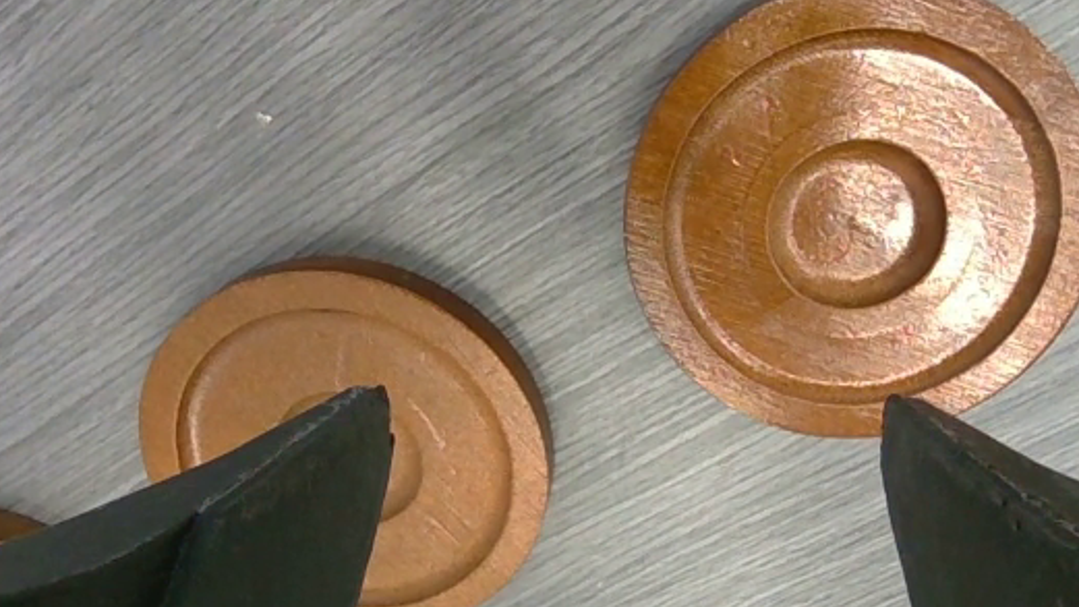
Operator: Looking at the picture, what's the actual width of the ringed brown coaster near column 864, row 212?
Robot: 4.2 inches
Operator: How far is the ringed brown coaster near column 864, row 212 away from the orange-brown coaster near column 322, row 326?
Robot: About 5.4 inches, straight-line.
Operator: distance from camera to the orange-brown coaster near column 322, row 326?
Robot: Around 8.8 inches.
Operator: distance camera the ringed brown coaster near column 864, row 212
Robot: The depth is 8.3 inches.
